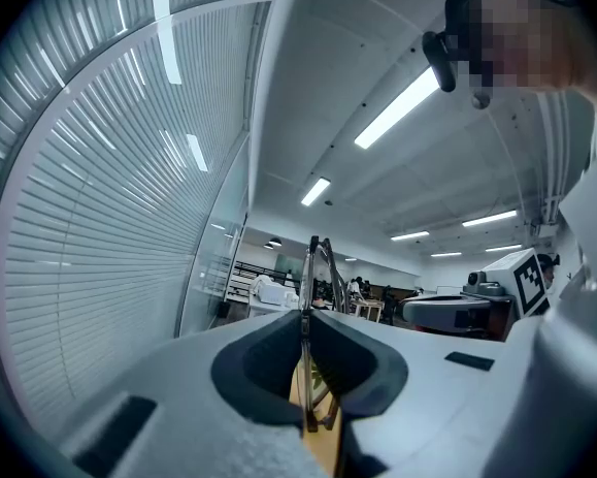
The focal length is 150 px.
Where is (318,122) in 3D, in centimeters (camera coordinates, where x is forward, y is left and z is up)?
(225.6, -32.4, 198.9)

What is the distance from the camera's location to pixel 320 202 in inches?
194.58

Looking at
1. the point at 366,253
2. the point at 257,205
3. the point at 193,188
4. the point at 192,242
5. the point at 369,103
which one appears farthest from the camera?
the point at 366,253

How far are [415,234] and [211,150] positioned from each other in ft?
15.60

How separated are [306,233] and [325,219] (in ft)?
2.58

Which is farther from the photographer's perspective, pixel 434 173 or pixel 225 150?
pixel 434 173

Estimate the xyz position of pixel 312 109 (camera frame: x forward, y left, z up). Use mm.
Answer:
(2041, -218, 2062)

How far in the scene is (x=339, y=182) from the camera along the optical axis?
3.83 metres

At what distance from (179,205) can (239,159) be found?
942 mm

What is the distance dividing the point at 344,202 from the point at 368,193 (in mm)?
936

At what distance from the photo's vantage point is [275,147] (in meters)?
3.08

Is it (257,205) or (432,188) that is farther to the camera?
(257,205)

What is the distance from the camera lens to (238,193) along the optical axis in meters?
1.93

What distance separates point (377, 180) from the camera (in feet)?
10.87

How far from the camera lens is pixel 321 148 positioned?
281.6 cm

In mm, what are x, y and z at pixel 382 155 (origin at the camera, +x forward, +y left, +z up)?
(2593, -1635, 1641)

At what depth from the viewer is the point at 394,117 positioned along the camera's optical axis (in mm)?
1177

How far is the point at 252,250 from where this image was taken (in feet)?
19.17

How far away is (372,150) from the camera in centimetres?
255.7

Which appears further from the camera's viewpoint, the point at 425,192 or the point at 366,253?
the point at 366,253

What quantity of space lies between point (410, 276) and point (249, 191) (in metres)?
6.69

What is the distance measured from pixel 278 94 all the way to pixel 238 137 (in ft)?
5.11

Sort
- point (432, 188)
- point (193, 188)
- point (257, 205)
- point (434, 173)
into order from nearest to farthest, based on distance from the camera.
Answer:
point (193, 188) → point (434, 173) → point (432, 188) → point (257, 205)
